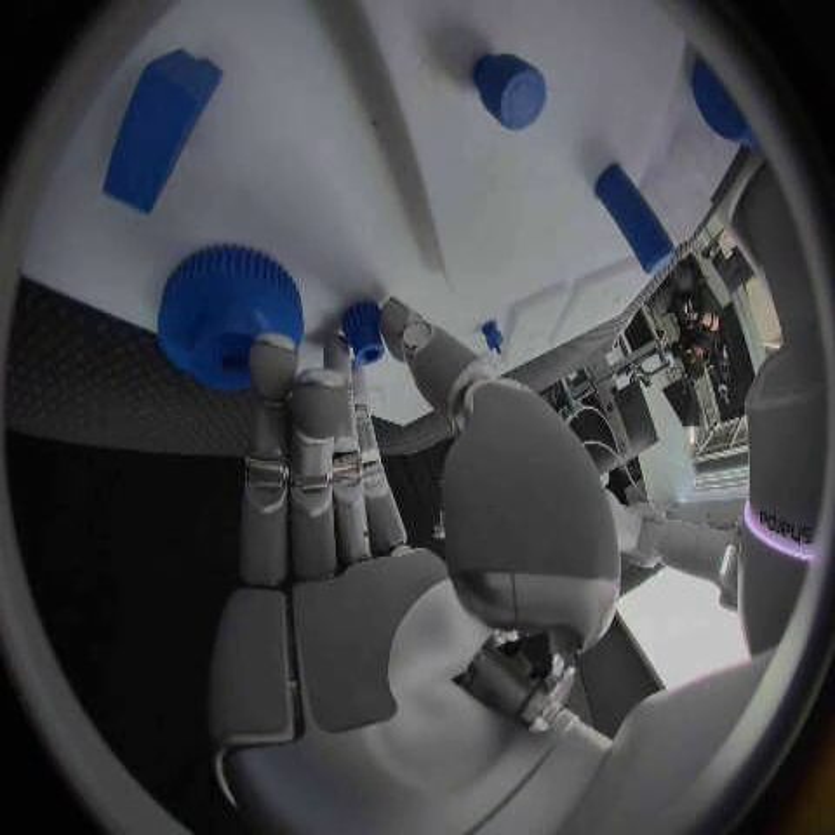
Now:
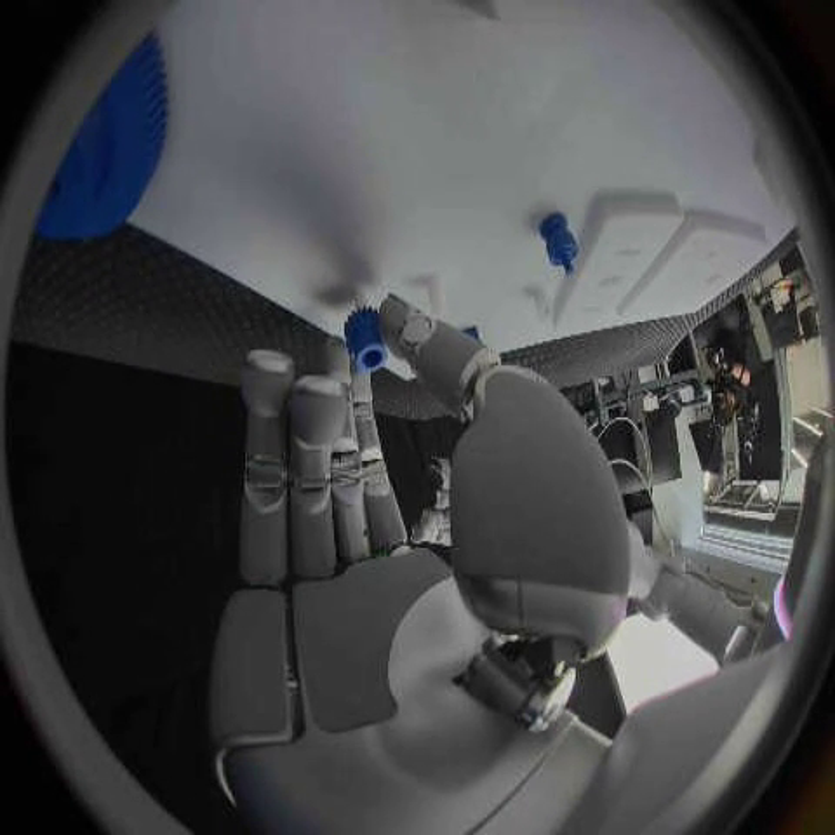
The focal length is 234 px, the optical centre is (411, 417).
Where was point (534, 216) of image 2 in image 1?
[477, 326]
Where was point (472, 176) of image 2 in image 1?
[442, 324]
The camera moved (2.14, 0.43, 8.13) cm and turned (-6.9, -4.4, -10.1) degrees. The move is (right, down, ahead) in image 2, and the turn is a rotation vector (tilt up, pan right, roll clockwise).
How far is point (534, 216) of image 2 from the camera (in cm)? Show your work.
Same point in image 1: (477, 326)
Lens distortion: too large to triangulate
Estimated depth ≈ 7.9 cm
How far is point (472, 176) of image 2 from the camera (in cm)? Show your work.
Same point in image 1: (442, 324)
Lens distortion: too large to triangulate
Estimated depth ≈ 6.4 cm
